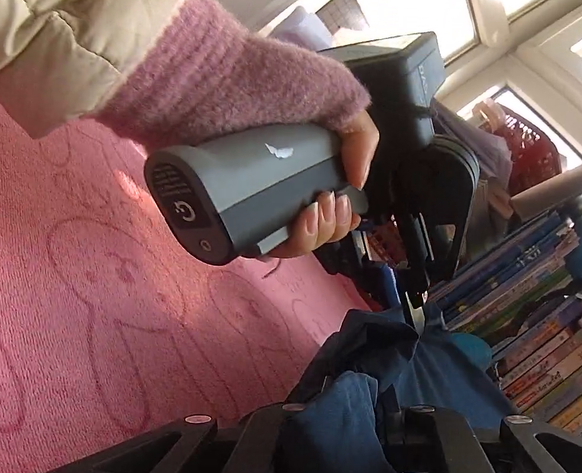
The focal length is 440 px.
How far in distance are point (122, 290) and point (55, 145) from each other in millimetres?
90

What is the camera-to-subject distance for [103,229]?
0.636ft

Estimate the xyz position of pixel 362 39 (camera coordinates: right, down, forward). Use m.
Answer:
(0.109, -0.337, 0.697)

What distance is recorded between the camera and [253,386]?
0.208 metres

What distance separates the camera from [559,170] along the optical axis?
1.856 feet

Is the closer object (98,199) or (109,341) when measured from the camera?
(109,341)

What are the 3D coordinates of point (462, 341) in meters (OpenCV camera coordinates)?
(0.210, 0.129, 0.509)

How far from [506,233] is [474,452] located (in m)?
0.543

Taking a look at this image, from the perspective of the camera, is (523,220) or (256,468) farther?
(523,220)

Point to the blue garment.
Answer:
(345, 409)

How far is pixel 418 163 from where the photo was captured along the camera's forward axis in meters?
0.221

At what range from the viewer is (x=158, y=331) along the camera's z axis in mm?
178

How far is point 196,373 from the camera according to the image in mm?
178

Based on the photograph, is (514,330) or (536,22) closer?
(514,330)

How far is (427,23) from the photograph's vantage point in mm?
744

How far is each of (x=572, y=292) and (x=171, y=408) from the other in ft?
1.774

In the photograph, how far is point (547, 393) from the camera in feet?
1.619

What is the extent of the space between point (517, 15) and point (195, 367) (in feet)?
3.204
